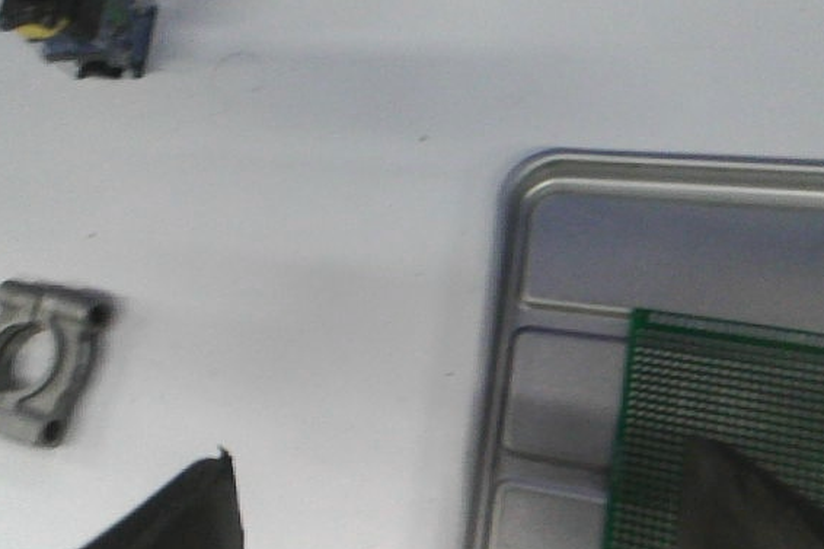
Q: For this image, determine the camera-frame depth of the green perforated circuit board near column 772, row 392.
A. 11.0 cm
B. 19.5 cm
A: B
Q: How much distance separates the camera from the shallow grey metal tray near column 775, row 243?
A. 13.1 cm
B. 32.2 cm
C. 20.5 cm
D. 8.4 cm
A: C
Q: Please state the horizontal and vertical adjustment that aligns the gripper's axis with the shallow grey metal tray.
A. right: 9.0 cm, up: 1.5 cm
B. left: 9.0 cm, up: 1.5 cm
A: A
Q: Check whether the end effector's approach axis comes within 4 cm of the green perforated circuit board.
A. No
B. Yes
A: A
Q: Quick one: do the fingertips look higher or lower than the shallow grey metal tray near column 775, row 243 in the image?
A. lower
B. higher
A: A
